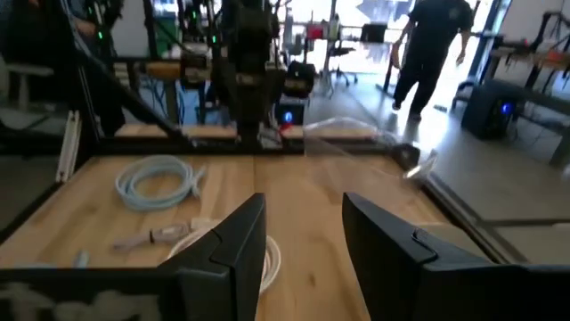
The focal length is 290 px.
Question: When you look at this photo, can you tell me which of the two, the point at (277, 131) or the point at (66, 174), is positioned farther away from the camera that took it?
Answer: The point at (277, 131)

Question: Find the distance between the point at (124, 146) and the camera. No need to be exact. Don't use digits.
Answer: Six hundred seventy-eight millimetres

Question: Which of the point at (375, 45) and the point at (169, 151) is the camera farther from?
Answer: The point at (375, 45)

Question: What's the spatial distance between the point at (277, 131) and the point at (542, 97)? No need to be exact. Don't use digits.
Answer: Three thousand one hundred forty millimetres

